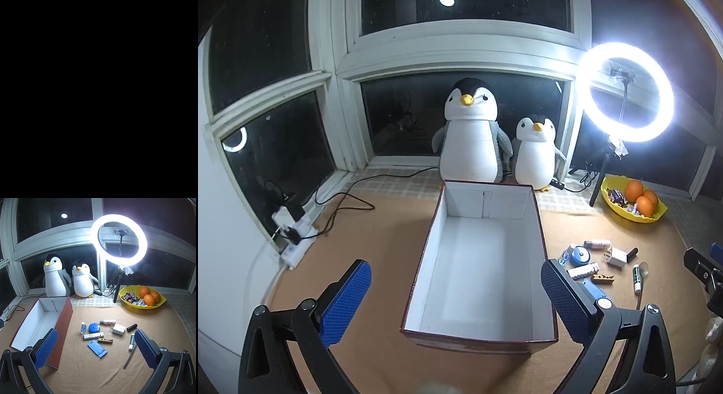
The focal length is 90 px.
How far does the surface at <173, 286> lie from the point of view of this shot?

About 61.1 centimeters.

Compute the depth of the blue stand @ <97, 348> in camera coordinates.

Its depth is about 30.4 centimeters.

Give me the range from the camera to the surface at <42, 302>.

It's 44.7 centimeters away.

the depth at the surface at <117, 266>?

Close to 55.1 centimeters.

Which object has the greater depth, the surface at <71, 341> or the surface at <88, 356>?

Farther: the surface at <71, 341>

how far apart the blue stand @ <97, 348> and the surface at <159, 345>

About 26.0 centimeters apart.

